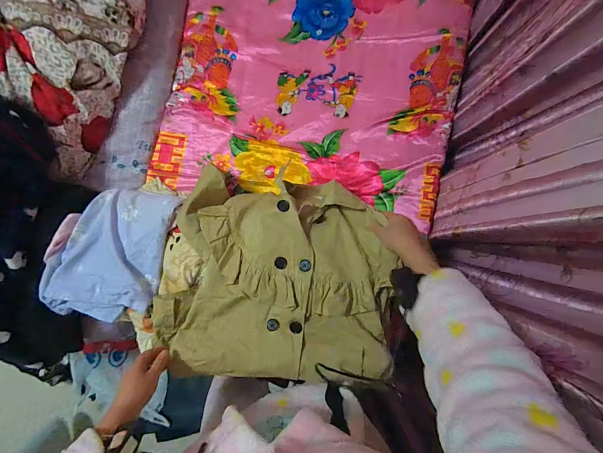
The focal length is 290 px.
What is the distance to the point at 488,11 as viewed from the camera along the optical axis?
757mm

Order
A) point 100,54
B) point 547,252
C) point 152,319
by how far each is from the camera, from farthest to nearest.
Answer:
point 100,54, point 152,319, point 547,252

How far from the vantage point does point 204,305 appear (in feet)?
1.92

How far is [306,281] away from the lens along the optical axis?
585 mm

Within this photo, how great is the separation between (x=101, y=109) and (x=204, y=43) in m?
0.33

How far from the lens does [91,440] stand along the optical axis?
1.195 feet

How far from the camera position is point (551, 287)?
1.668ft

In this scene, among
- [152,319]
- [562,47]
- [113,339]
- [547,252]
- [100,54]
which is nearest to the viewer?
[562,47]

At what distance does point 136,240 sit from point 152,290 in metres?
0.12

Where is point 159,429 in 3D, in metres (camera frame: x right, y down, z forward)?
(-0.569, 0.814, 1.149)

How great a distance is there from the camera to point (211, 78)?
0.81 meters

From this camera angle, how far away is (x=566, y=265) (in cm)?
50.7

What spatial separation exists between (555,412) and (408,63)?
2.741 ft

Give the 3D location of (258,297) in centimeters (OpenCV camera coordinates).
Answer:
(-8.9, 14.7, 59.6)

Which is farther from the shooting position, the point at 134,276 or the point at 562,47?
the point at 134,276

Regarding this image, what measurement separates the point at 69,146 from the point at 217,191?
0.38 meters

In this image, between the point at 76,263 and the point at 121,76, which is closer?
the point at 76,263

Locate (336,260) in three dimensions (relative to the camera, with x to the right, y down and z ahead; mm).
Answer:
(75, 72, 607)

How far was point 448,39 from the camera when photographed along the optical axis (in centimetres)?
81.8

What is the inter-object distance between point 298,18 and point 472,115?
55.5cm

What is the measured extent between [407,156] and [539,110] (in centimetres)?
28.7

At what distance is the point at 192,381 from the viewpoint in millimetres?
1220

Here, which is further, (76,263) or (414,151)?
(414,151)
